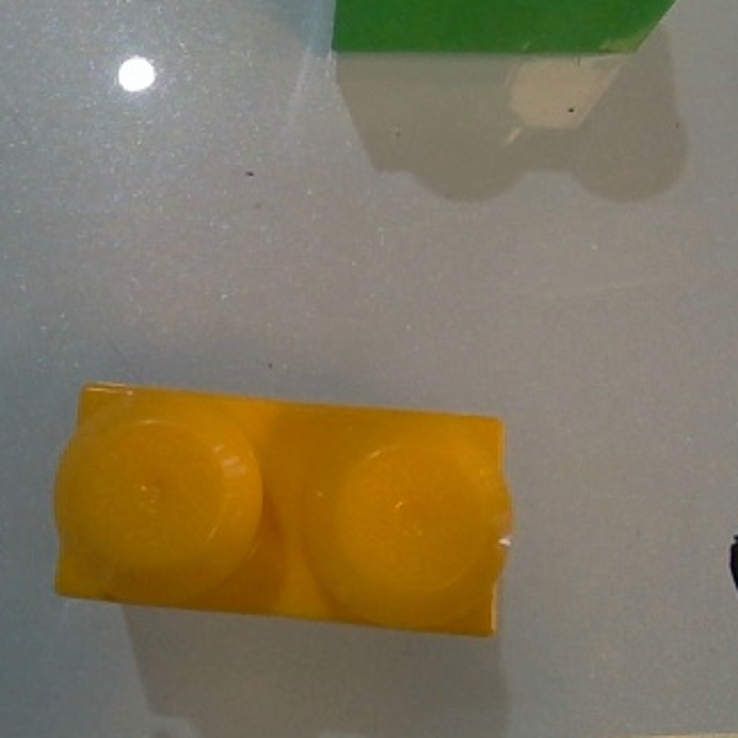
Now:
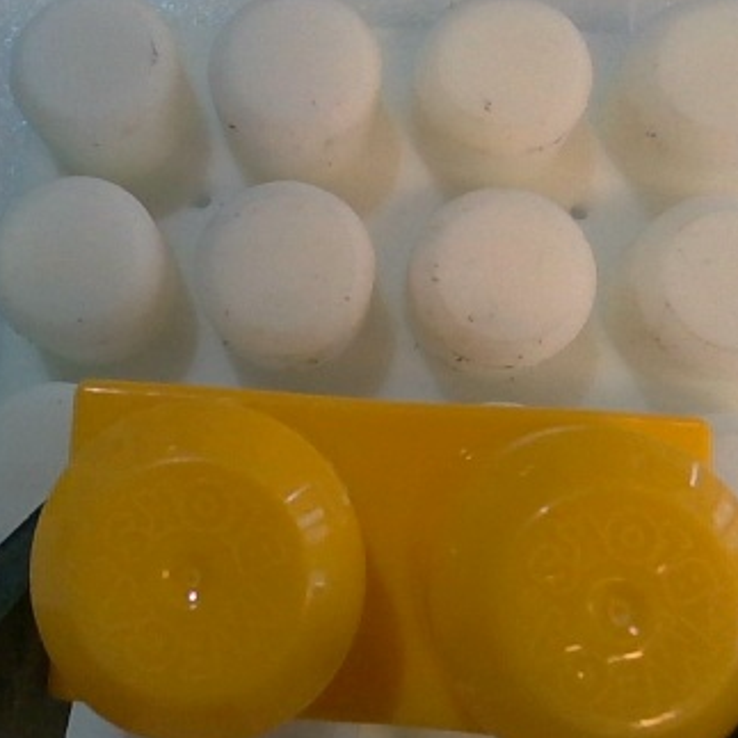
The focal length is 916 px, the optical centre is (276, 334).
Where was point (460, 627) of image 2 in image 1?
moved
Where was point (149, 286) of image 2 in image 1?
out of view
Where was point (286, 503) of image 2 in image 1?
moved
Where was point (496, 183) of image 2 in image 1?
out of view
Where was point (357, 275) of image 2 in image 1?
out of view
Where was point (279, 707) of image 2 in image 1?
moved
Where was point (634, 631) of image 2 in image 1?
moved
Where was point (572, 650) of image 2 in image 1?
moved
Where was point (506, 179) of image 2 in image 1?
out of view
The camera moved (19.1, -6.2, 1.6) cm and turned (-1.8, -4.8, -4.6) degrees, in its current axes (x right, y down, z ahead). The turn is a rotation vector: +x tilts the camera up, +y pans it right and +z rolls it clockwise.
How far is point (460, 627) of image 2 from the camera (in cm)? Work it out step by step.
Match in image 1: it moved, so can't triangulate
Depth ≈ 7.0 cm
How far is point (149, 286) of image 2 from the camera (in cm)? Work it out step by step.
Match in image 1: out of view, so can't triangulate
Depth ≈ 13.3 cm
